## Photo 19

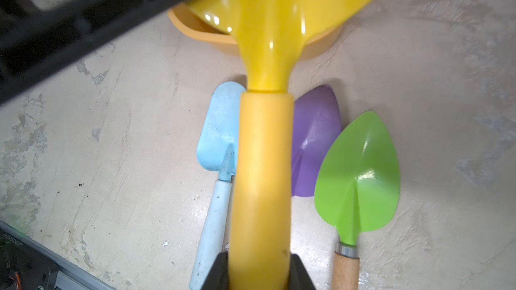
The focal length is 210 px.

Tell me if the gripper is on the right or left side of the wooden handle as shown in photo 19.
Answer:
left
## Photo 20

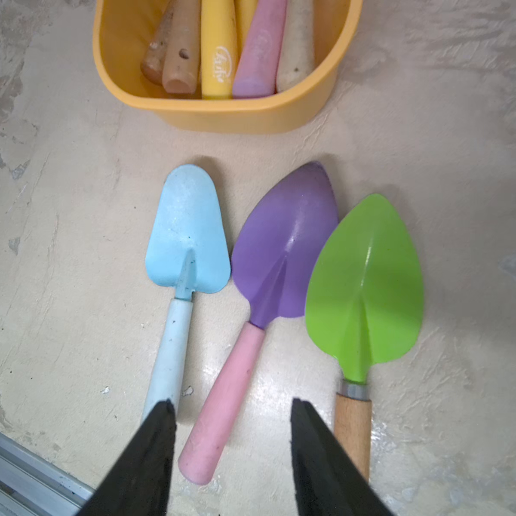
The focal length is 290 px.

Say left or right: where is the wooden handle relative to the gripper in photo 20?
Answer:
left
